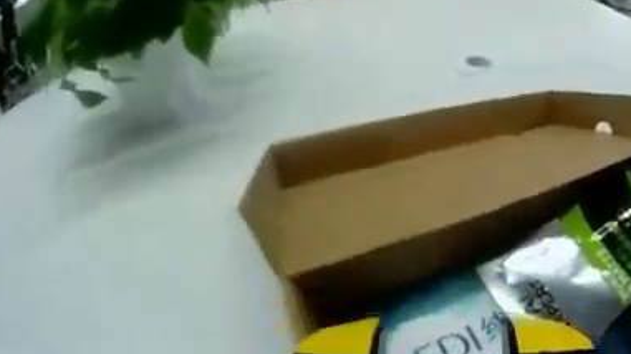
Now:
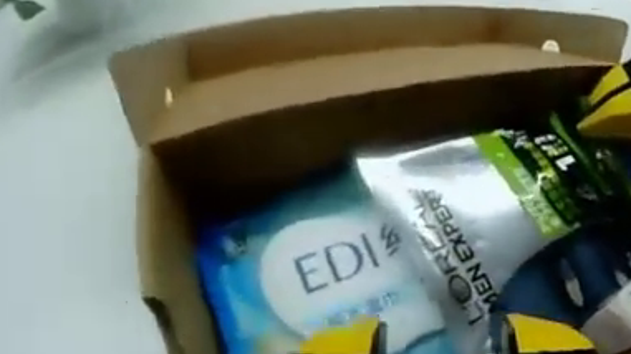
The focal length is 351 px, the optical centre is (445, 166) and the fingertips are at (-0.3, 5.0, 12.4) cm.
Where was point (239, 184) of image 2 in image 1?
[355, 290]
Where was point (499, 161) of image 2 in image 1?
[583, 242]
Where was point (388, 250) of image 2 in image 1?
[488, 336]
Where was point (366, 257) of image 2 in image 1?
[472, 343]
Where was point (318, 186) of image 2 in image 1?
[427, 287]
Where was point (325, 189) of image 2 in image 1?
[433, 289]
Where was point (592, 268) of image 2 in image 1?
out of view
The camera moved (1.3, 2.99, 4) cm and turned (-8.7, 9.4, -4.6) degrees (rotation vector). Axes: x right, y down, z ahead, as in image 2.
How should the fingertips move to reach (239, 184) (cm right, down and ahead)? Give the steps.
Match in image 1: (355, 290)
Lens distortion: too large to triangulate
Depth ≈ 13.7 cm
Right of the camera ≈ -9.2 cm
Down from the camera ≈ 0.8 cm
From the fingertips = (right, down, depth) - fingertips = (-9.2, 0.8, 13.7) - (-0.3, 5.0, 12.4) = (-8.9, -4.2, 1.3) cm
Between the fingers? no
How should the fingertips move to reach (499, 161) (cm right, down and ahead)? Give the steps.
Match in image 1: (583, 242)
Lens distortion: too large to triangulate
Depth ≈ 18.1 cm
Right of the camera = (x - centre x) × depth / focal length = (499 - 445) × 18.1 / 351 = 2.8 cm
Down from the camera = (y - centre y) × depth / focal length = (161 - 166) × 18.1 / 351 = -0.3 cm
From the fingertips = (right, down, depth) - fingertips = (2.8, -0.3, 18.1) - (-0.3, 5.0, 12.4) = (3.1, -5.3, 5.7) cm
Between the fingers? no
